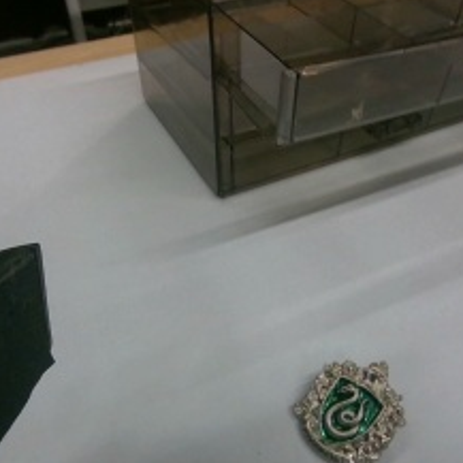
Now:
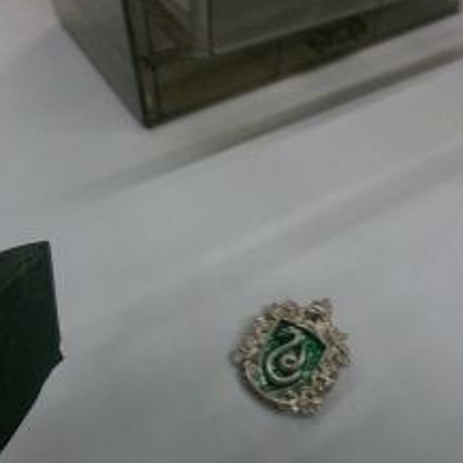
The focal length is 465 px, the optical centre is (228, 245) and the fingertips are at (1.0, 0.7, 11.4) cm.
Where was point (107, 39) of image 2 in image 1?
[191, 120]
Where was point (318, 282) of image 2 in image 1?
[376, 346]
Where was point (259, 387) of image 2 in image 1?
[318, 439]
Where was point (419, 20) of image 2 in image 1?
out of view
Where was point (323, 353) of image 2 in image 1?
[380, 411]
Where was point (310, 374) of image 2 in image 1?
[367, 430]
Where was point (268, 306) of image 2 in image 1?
[329, 365]
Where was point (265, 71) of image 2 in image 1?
[327, 152]
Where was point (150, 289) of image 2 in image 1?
[218, 341]
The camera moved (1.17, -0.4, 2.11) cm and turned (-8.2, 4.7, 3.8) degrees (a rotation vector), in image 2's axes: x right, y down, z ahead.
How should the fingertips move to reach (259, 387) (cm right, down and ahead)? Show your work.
Same point in image 1: (318, 439)
Lens distortion: small
Without the rotation = (318, 439) rotated by (8.2, -4.7, -3.8) degrees = (285, 358)
Disparity in y = 358 - 387 = -29 px
Pixels from centre = 358 - 245 = 113 px
Depth = (focal length * move down - pixels from centre * move ahead) / disparity = (465 * (-0.4) - 113 * 2.11) / (-29) = (-186 - 238.43) / (-29) = -424.43 / (-29) = 14.6 cm
Right of the camera = (x - centre x) * depth / focal length = (259 - 228) * 14.6 / 465 = 1.0 cm
Down from the camera = (y - centre y) * depth / focal length = (387 - 245) * 14.6 / 465 = 4.5 cm
Offset = (right, down, depth) - fingertips = (1.0, 4.5, 14.6) - (1.0, 0.7, 11.4) = (0.0, 3.8, 3.2) cm
Between the fingers? no
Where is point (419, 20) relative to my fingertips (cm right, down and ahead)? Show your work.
Same point in image 1: out of view, so can't triangulate
Depth by eye: about 29.2 cm
Right of the camera: about 12.1 cm
Down from the camera: about -14.3 cm
Offset = (right, down, depth) - fingertips = (12.1, -14.3, 29.2) - (1.0, 0.7, 11.4) = (11.1, -15.0, 17.8) cm
Between the fingers? no
